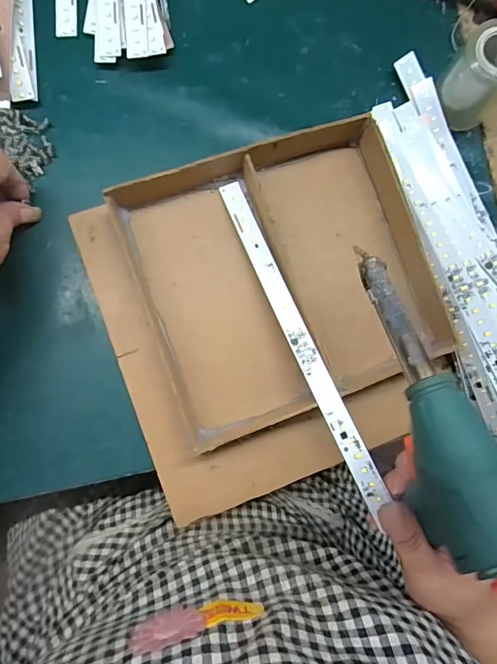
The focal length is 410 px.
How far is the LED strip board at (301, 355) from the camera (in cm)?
30.9
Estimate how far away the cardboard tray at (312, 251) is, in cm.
32.2
